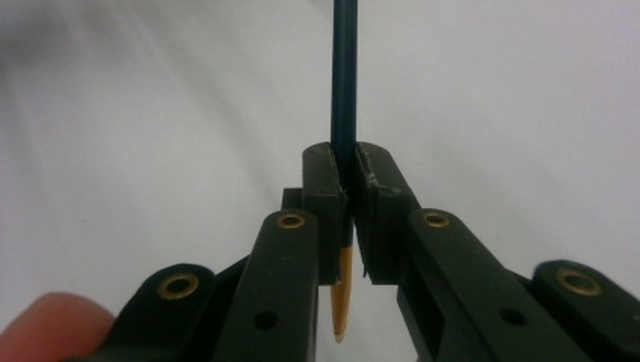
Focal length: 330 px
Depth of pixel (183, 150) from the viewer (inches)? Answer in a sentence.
From the lens, pixel (183, 150) is about 7.4 inches away.
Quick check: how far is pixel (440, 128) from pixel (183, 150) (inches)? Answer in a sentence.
The real-world distance between pixel (440, 128) and pixel (183, 150) is approximately 5.9 inches.
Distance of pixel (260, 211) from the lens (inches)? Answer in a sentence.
In camera coordinates, pixel (260, 211) has a depth of 6.8 inches.
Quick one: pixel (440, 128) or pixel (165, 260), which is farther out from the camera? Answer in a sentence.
Comparing how far pixel (165, 260) and pixel (440, 128) are from the camera, the farther is pixel (440, 128).
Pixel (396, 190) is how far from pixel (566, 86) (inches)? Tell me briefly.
Straight-line distance, pixel (566, 86) to pixel (396, 190): 8.0 inches.
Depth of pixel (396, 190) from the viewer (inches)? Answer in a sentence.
The depth at pixel (396, 190) is 3.2 inches.
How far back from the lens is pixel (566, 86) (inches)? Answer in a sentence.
The picture puts pixel (566, 86) at a depth of 8.3 inches.
